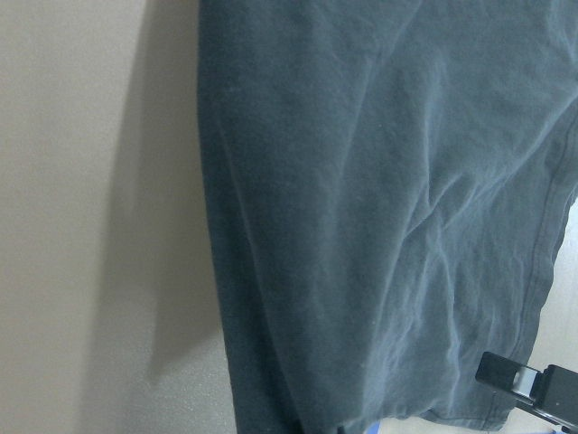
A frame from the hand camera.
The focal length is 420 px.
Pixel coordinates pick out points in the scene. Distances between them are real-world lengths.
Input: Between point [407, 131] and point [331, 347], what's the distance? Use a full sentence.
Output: distance from point [407, 131] to point [331, 347] is roughly 0.125 m
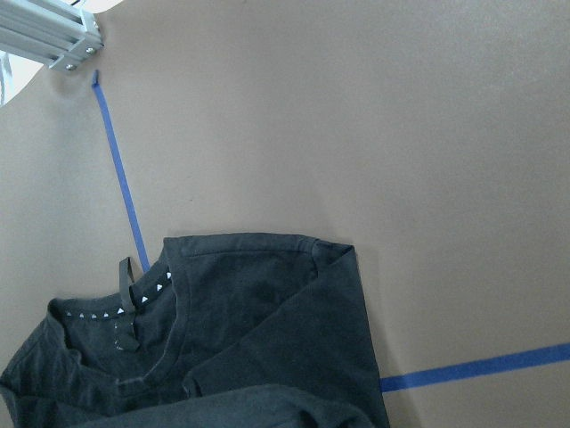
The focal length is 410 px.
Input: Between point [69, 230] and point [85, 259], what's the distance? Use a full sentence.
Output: distance from point [69, 230] to point [85, 259] is roughly 0.040 m
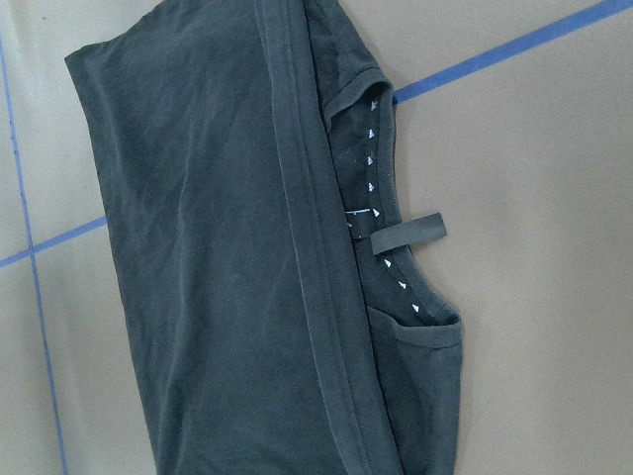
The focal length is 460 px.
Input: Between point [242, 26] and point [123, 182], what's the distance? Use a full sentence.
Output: distance from point [242, 26] to point [123, 182] is roughly 0.208 m
